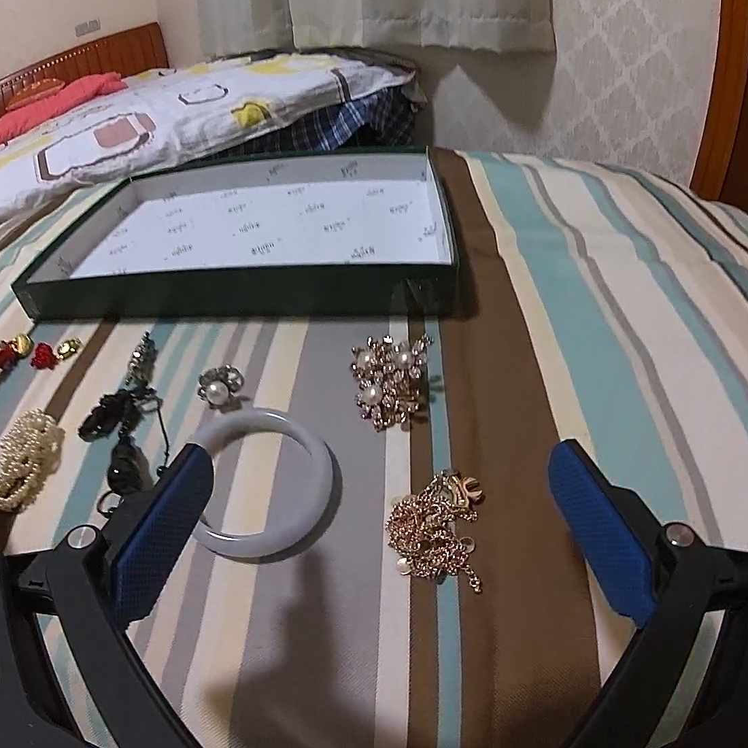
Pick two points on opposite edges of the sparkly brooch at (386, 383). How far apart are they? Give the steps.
True size: about 3.1 cm
Edge pixels: (358, 383), (423, 383)
Size in pixels = 423 - 358 = 65 px
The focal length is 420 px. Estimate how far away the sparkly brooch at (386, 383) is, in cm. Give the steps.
Depth = focal length * true size / size in pixels = 420 * 3.1 / 65 = 20.0 cm
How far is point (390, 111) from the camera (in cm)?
94.1
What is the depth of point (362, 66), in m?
0.891
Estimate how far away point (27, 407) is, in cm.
18.7
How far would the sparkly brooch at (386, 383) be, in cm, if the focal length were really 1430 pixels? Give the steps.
Depth = focal length * true size / size in pixels = 1430 * 3.1 / 65 = 68.2 cm
